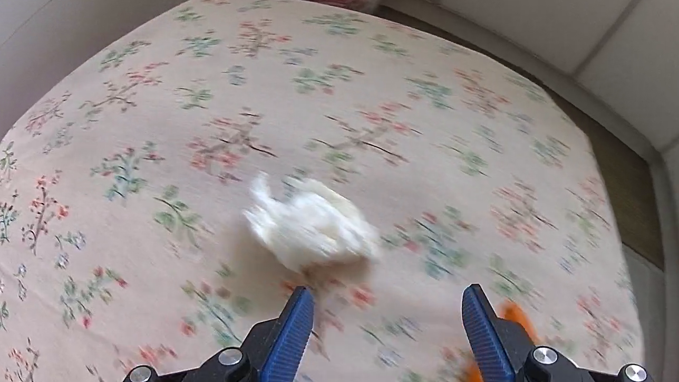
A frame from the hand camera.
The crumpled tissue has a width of 4.6 cm.
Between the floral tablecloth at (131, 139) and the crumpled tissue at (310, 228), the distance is 15.0 cm.
